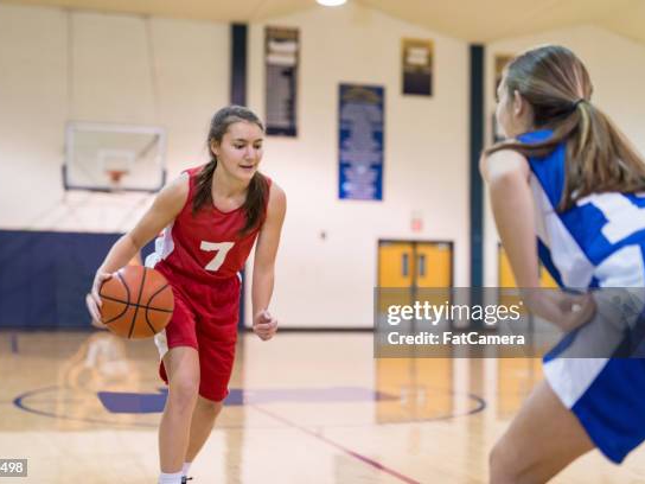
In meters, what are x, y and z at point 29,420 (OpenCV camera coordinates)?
(-1.99, 1.21, 5.67)

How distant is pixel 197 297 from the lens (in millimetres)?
3453

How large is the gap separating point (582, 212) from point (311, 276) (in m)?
14.4

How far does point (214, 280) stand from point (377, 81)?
536 inches

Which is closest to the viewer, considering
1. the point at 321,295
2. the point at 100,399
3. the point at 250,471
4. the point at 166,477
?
the point at 166,477

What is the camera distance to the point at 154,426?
219 inches

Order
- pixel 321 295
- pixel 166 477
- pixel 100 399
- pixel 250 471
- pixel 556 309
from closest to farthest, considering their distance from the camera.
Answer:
pixel 556 309 < pixel 166 477 < pixel 250 471 < pixel 100 399 < pixel 321 295

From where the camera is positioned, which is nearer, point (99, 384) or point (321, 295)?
point (99, 384)

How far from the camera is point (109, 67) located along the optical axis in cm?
1523

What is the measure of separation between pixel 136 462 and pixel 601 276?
10.8 feet

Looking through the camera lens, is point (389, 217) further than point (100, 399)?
Yes

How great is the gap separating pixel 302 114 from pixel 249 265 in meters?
3.10

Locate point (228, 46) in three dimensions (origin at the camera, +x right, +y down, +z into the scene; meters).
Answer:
(-1.78, -3.68, 15.88)

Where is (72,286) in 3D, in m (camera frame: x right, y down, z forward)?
(-4.43, 0.79, 14.90)

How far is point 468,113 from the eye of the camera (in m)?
17.0

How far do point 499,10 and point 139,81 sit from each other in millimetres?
6687

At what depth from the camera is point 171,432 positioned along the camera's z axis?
323 centimetres

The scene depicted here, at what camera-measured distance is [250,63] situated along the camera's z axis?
15.9m

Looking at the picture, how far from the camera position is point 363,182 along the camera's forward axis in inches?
649

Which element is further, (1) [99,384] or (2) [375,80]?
(2) [375,80]

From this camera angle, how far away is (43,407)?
6.31 m

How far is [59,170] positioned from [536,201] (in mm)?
14069

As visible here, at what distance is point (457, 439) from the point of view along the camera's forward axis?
5.26 meters
